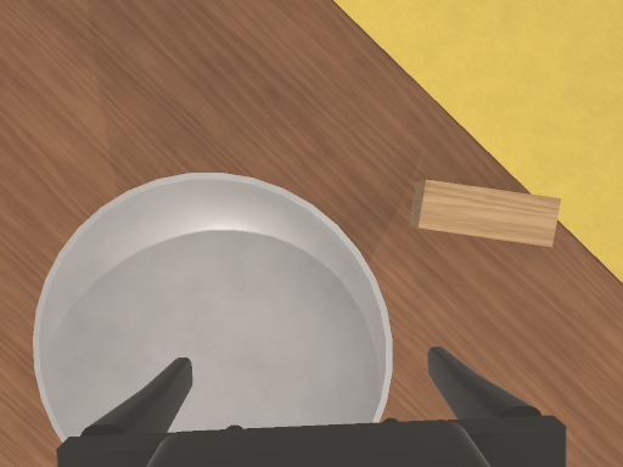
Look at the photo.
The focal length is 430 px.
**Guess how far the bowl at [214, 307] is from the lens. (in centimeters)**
approx. 27.0 centimeters

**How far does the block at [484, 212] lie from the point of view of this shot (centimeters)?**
approx. 23.6 centimeters

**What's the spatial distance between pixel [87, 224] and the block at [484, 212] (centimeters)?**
approx. 20.2 centimeters

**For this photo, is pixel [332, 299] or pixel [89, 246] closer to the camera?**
pixel [89, 246]

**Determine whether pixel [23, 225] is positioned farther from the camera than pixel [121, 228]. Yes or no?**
yes

